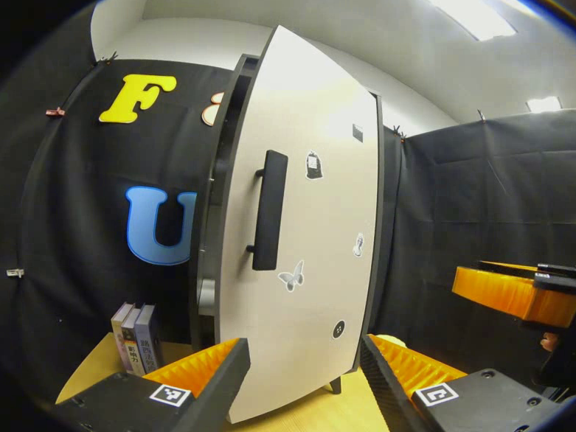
Input: what is distance of pixel <466, 232> to the camera
Give it in centimetres. Digits only.
Output: 96.2
Input: Tell me: pixel <166, 159> or pixel <476, 144>, which is nearer the camera?
Output: pixel <166, 159>
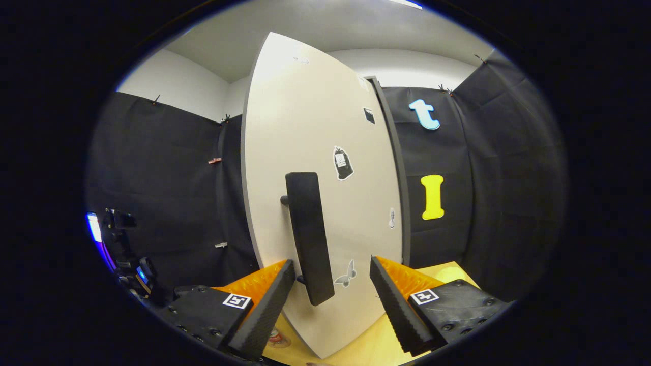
Input: what is distance of pixel <398, 119> to the camera
Give it in centimetres. Digits only.
Output: 89.0
Input: Tell me: pixel <268, 191> or pixel <439, 286>, which is nearer the camera?
Output: pixel <439, 286>
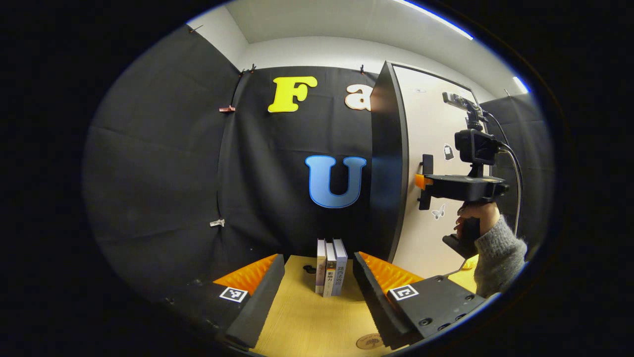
Input: what is distance of pixel <413, 260> to the camera
Give it in centimetres. Digits only.
Output: 35.1
Input: Tell me: pixel <265, 113> or pixel <187, 158>, which is nearer the camera?
Output: pixel <187, 158>
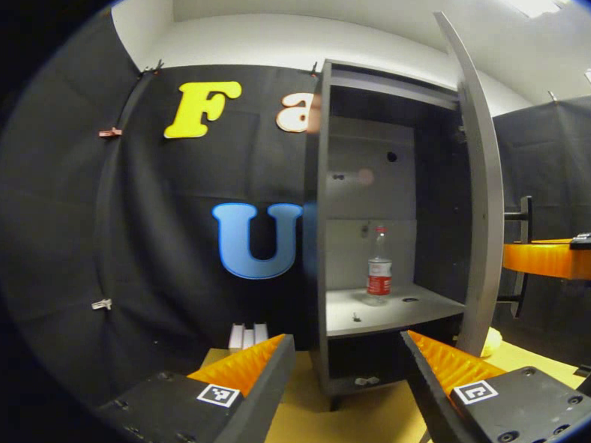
Input: what is distance of pixel <393, 354> to the camera
Give it in centimetres. Digits only.
Output: 57.4
Input: Tell me: the grey shelf at <382, 311> or the cabinet at <319, 197>, which is nearer the camera?
Output: cabinet
